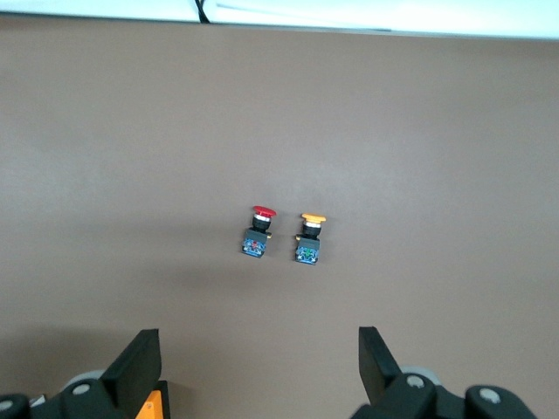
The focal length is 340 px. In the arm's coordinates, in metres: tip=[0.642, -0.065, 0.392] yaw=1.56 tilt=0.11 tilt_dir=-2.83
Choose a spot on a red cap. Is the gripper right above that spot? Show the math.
Red cap: at (263, 211)
Where the gripper would land: (281, 245)
Error right in the image ≈ -0.027 m
Error up in the image ≈ 0.056 m
Image right, in the arm's axes = (cos(yaw), sin(yaw)) = (cos(1.56), sin(1.56)) = (0.011, 1.000)
Image up, in the arm's axes = (-sin(yaw), cos(yaw)) = (-1.000, 0.011)
Move = error right × image right + error up × image up = -0.027 × (0.011, 1.000) + 0.056 × (-1.000, 0.011) = (-0.056, -0.026) m
Target = tip + move = (0.642, -0.065) + (-0.056, -0.026) = (0.586, -0.091) m
Length of the move = √((-0.056)² + (-0.026)²) = 0.062 m
Lined up (within 0.02 m)? 0.062 ≥ 0.02, so no
